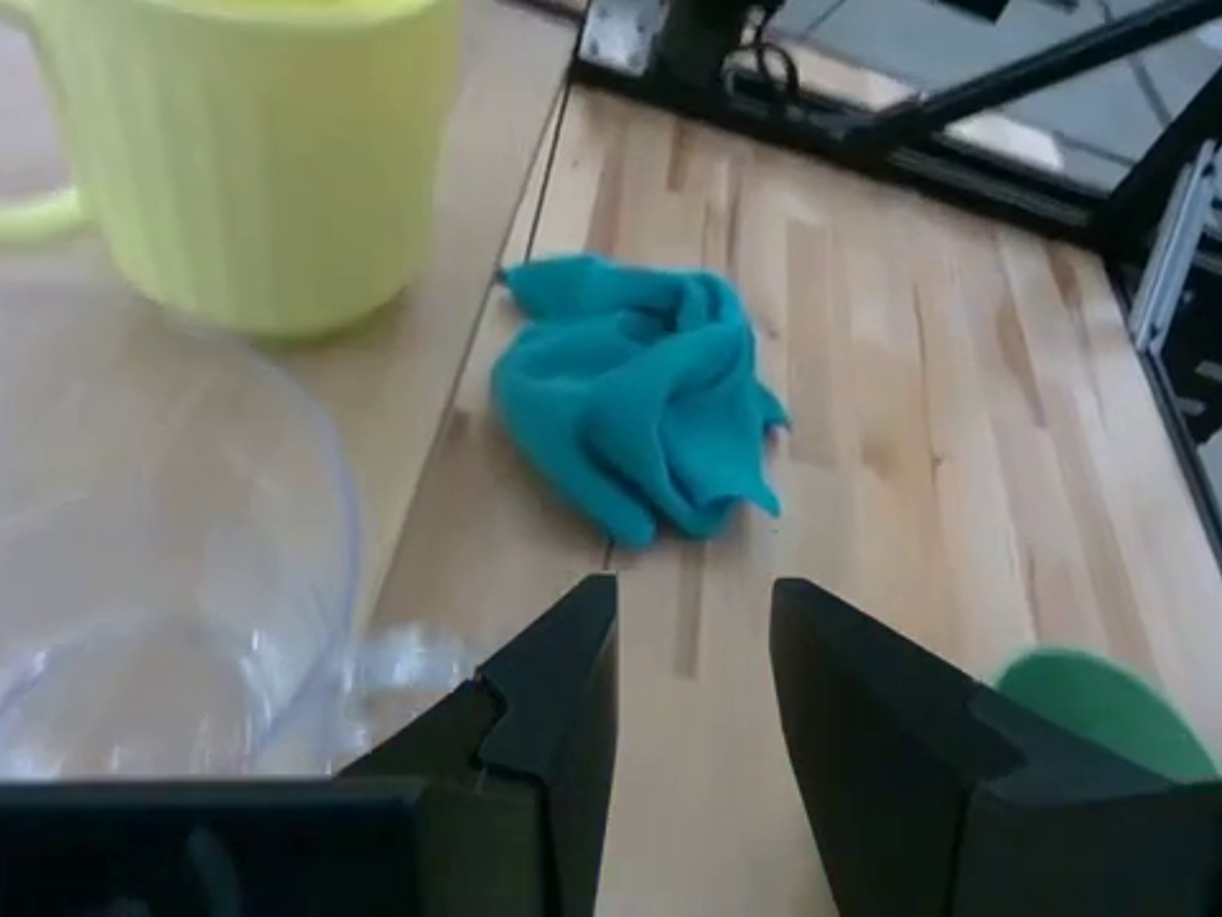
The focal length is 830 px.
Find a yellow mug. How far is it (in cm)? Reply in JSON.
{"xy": [250, 110], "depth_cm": 15.5}
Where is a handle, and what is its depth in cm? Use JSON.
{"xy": [36, 220], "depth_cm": 18.1}
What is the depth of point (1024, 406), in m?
0.521
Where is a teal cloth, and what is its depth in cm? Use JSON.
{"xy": [635, 406], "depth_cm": 36.0}
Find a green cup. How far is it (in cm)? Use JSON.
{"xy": [1070, 686], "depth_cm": 26.1}
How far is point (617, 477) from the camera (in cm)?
37.0
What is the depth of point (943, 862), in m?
0.062
